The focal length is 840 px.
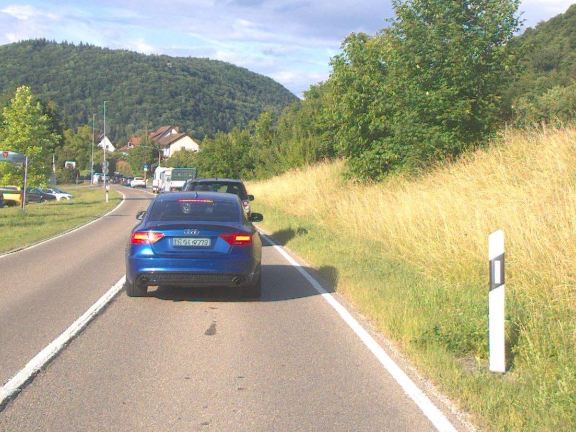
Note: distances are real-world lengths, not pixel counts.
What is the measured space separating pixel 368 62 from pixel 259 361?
29.5m

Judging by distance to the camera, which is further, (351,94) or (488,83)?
(351,94)

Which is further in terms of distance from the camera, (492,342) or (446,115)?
(446,115)

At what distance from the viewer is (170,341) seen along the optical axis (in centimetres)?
830

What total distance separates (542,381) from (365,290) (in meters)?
5.33

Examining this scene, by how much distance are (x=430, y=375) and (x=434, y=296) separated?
2937mm

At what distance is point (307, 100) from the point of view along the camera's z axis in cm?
6985

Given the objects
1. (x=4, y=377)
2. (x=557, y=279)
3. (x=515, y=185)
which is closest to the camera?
(x=4, y=377)

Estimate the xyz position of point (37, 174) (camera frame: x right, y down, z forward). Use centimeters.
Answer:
(-1717, -270, 5769)

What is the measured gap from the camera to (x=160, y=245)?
10.5 metres

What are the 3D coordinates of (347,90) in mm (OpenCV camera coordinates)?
(2511, -5025, 35276)

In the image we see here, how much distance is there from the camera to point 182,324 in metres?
9.26

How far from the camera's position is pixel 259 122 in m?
75.6

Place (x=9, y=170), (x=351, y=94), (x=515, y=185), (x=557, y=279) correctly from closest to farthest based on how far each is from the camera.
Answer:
(x=557, y=279) → (x=515, y=185) → (x=351, y=94) → (x=9, y=170)

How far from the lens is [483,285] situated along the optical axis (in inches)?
379

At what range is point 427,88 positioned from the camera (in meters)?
28.7

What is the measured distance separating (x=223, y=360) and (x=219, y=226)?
325 cm

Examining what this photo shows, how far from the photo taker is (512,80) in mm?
28357

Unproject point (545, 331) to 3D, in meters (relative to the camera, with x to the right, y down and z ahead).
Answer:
(2.18, 0.93, 7.18)

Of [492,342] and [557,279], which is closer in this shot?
[492,342]

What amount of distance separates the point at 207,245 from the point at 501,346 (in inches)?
180

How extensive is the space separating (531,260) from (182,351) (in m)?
3.99

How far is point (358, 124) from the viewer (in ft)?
114
